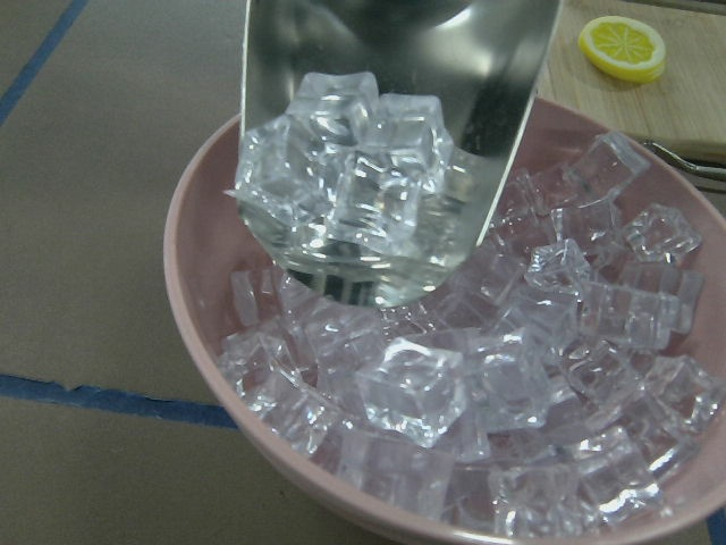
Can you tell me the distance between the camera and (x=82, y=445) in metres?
0.221

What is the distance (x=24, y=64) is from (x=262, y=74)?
251mm

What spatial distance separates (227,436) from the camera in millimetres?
230

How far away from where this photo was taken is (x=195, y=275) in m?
0.186

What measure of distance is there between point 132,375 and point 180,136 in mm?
153

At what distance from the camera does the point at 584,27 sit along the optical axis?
390 mm

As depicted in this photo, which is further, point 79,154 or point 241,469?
point 79,154

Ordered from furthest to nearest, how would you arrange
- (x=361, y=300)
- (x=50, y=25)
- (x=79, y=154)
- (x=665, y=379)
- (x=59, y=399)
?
(x=50, y=25) > (x=79, y=154) > (x=59, y=399) > (x=665, y=379) > (x=361, y=300)

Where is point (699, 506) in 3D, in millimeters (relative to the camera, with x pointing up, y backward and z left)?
(-67, -152, -98)

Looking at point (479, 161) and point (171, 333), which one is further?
point (171, 333)

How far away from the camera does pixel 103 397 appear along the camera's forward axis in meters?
0.232

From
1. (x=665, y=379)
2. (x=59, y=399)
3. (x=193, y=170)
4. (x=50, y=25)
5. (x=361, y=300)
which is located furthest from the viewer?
(x=50, y=25)

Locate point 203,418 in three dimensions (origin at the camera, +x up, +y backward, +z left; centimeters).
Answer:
(-6.3, -23.3, 7.1)

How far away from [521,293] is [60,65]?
1.061 ft

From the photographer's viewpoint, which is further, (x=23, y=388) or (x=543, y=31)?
(x=23, y=388)

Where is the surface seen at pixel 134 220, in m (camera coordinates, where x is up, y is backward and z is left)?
(0.030, -0.284, 0.123)

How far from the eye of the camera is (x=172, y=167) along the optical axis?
0.308m

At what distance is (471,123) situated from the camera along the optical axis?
180 mm

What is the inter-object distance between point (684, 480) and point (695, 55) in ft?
1.229

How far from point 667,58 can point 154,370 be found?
1.394 ft

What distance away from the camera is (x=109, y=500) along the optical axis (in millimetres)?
211

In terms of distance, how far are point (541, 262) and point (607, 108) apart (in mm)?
199

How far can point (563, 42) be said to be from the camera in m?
0.402
